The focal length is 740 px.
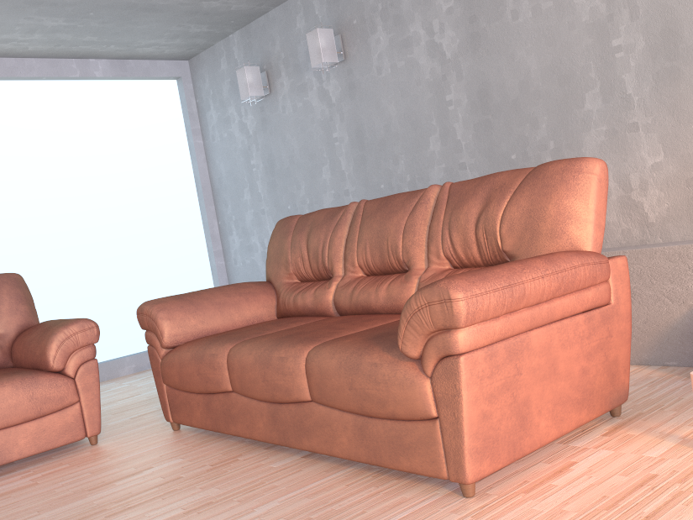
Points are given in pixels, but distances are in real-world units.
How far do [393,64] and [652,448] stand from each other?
2.91 m

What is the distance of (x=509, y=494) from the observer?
216cm

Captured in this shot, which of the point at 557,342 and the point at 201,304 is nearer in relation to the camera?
the point at 557,342

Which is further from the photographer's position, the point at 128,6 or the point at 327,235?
the point at 128,6

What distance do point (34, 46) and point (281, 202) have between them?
2.05m

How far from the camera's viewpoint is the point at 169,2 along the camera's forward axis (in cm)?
486

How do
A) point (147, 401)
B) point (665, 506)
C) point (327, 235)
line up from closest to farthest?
point (665, 506) → point (327, 235) → point (147, 401)

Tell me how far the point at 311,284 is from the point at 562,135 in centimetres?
146

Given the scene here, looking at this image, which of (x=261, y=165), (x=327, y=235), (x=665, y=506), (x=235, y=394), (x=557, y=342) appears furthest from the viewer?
(x=261, y=165)

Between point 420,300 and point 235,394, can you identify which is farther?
point 235,394

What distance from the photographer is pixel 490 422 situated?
218 cm

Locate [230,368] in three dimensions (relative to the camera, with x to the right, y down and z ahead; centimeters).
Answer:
(-48, 45, 307)

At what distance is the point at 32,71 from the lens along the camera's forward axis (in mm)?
5557

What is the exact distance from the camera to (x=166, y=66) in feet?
20.5

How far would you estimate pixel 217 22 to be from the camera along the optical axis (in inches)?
214

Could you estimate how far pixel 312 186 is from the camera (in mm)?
5336

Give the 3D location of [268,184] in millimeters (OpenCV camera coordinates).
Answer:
(-601, -581, 5752)

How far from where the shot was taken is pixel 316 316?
359 cm

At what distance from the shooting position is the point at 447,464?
86.1 inches

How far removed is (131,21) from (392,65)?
1.88 m

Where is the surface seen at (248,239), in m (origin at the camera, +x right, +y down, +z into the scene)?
(-0.80, -0.16, 6.10)

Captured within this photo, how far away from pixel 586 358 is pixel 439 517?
2.57 ft

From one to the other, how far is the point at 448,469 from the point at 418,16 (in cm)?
294
